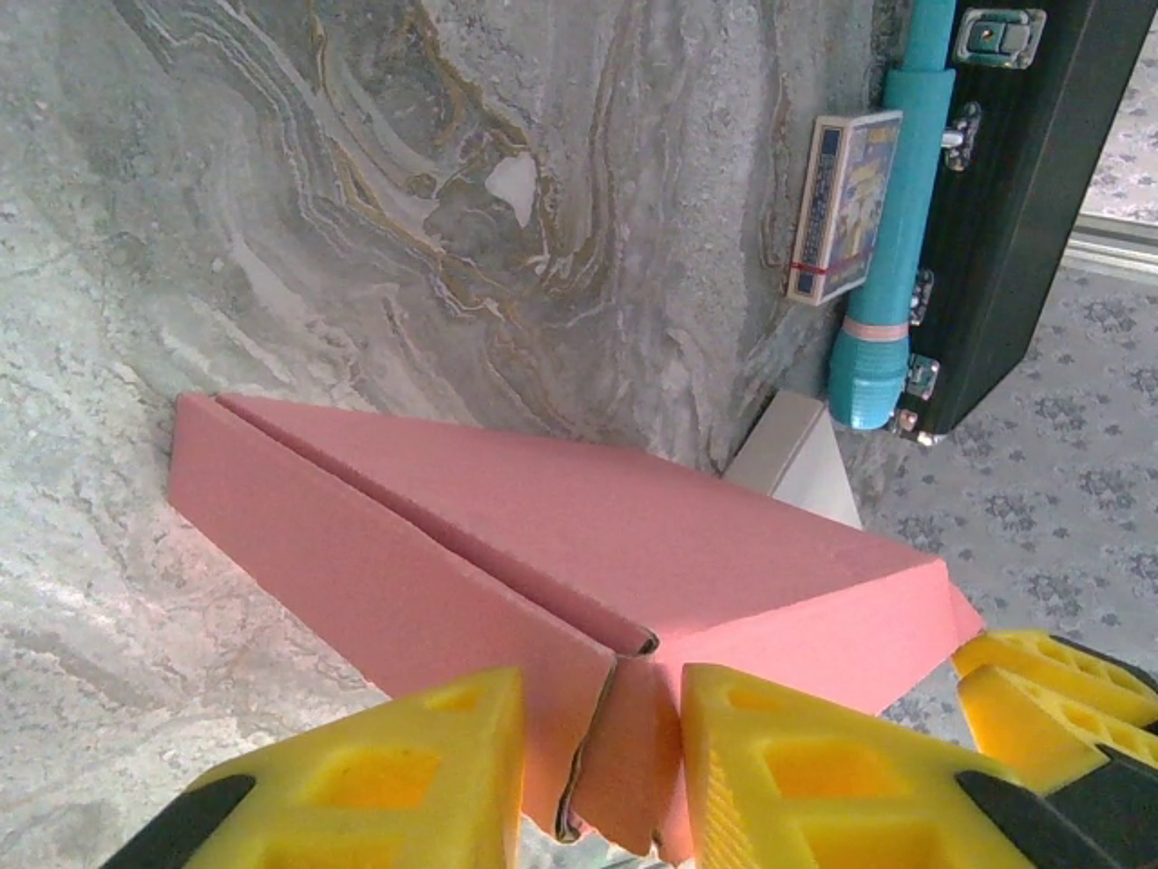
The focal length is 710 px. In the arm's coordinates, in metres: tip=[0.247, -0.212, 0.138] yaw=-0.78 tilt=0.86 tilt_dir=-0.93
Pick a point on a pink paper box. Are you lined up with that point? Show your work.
Pink paper box: at (440, 551)
Where the gripper would land if lowered straight down: (563, 677)
Error right in the picture ≈ 0.005 m, after correcting for the viewing angle (in raw pixels, the point is left of the landing spot)
Error up in the picture ≈ 0.002 m
Picture right, in the arm's axes = (cos(yaw), sin(yaw)) = (cos(-0.78), sin(-0.78)) = (0.711, -0.703)
Picture up, in the arm's axes = (-sin(yaw), cos(yaw)) = (0.703, 0.711)
Move = error right × picture right + error up × picture up = 0.005 × (0.711, -0.703) + 0.002 × (0.703, 0.711) = (0.005, -0.002) m
Goal = tip + move = (0.247, -0.212) + (0.005, -0.002) = (0.252, -0.214) m
Length of the move = √(0.005² + (-0.002)²) = 0.005 m
Lined up (within 0.02 m)? 0.005 < 0.02, so yes
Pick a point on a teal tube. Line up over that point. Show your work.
Teal tube: at (871, 353)
Where the gripper would land if lowered straight down: (563, 677)
Error right in the picture ≈ 0.346 m
Error up in the picture ≈ -0.102 m, after correcting for the viewing angle (in raw pixels, the point is above the landing spot)
Picture right, in the arm's axes = (cos(yaw), sin(yaw)) = (cos(-0.78), sin(-0.78)) = (0.711, -0.703)
Picture up, in the arm's axes = (-sin(yaw), cos(yaw)) = (0.703, 0.711)
Move = error right × picture right + error up × picture up = 0.346 × (0.711, -0.703) + (-0.102) × (0.703, 0.711) = (0.174, -0.316) m
Goal = tip + move = (0.247, -0.212) + (0.174, -0.316) = (0.421, -0.528) m
Length of the move = √(0.174² + (-0.316)²) = 0.361 m
Already lined up (within 0.02 m)? 0.361 ≥ 0.02, so no
